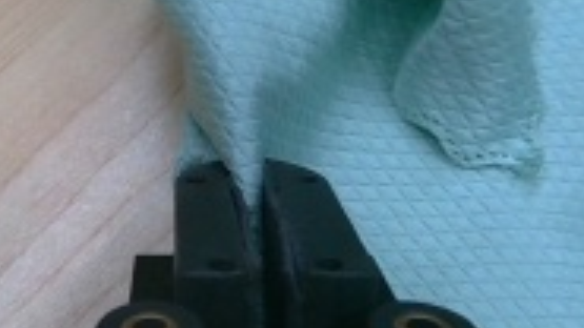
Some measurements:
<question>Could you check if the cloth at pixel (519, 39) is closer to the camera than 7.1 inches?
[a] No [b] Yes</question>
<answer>[b] Yes</answer>
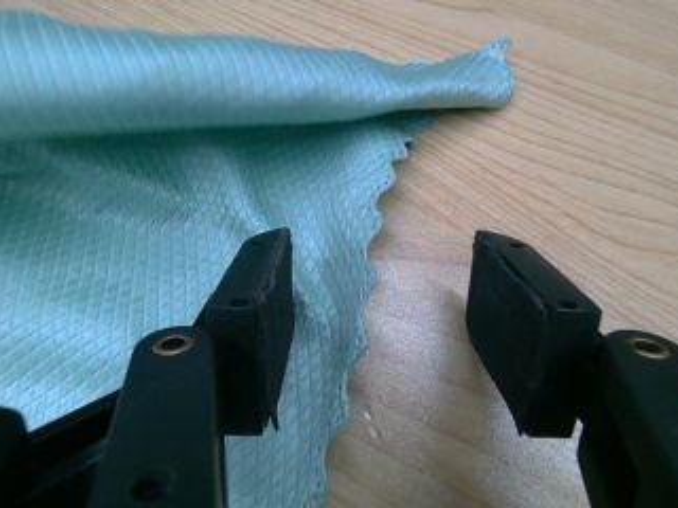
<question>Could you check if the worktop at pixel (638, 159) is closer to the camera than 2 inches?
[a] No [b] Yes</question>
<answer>[a] No</answer>
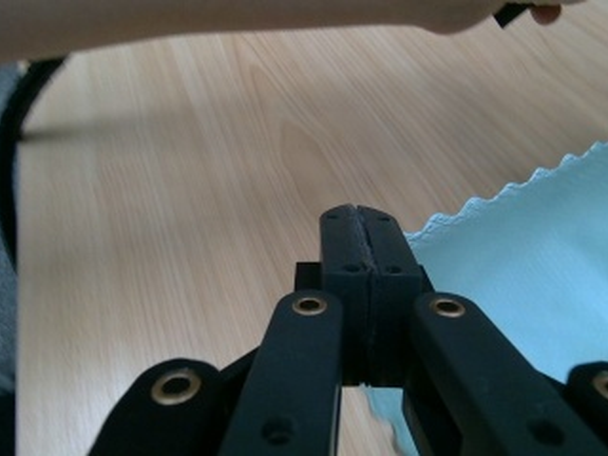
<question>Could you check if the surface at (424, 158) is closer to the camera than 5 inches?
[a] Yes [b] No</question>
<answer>[b] No</answer>
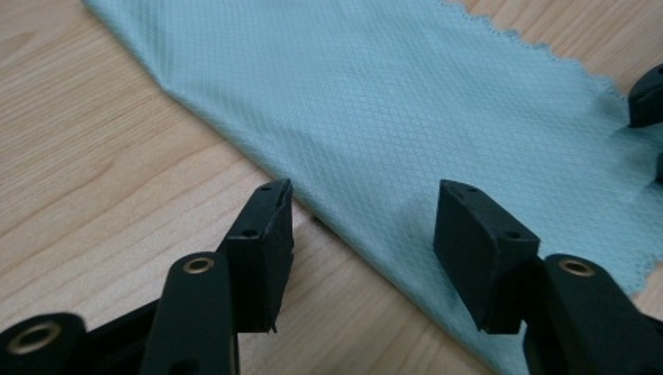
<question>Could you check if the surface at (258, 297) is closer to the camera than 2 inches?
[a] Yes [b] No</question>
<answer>[b] No</answer>
